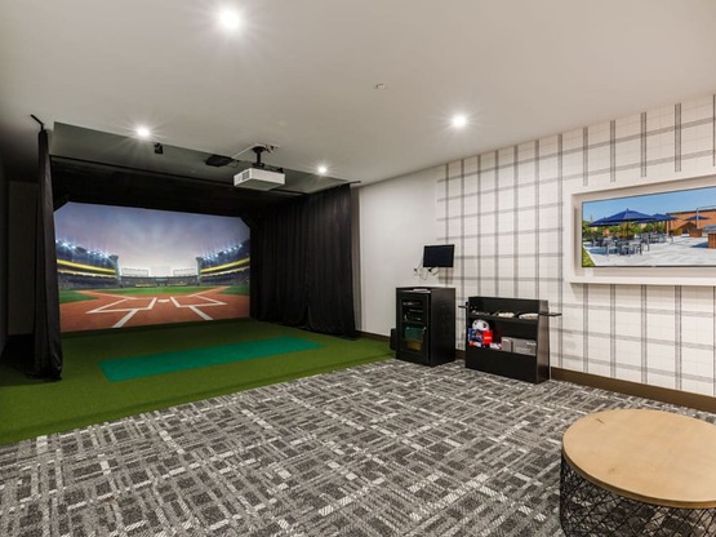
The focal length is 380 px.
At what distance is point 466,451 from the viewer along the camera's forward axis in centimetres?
257

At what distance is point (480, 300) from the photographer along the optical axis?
16.0 feet

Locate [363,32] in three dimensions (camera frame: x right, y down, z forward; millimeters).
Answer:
(30, -1471, 2382)

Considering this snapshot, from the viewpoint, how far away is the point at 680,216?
3463mm

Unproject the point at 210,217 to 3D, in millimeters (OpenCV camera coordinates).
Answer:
(-3353, -1162, 8596)

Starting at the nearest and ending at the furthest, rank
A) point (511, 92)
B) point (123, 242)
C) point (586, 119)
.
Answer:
point (511, 92) → point (586, 119) → point (123, 242)

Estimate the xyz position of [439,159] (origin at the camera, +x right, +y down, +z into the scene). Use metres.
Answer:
(1.09, -1.48, 5.18)

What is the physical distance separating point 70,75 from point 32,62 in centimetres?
22

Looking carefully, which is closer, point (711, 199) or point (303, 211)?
point (711, 199)

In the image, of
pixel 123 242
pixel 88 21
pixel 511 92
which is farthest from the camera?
pixel 123 242

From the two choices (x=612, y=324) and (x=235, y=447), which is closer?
(x=235, y=447)

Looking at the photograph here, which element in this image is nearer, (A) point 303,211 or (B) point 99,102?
(B) point 99,102

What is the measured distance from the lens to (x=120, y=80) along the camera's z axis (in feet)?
9.56

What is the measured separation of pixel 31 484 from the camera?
213 cm

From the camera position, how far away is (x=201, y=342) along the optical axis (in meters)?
6.28

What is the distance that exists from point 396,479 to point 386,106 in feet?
9.75

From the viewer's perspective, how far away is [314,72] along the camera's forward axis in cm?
285

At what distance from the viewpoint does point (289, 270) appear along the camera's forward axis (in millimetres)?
8163

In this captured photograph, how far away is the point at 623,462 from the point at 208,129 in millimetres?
4261

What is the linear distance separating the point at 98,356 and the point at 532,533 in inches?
224

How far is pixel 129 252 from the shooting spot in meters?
7.52

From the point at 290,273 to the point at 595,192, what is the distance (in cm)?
574

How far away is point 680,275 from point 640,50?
2.00 meters
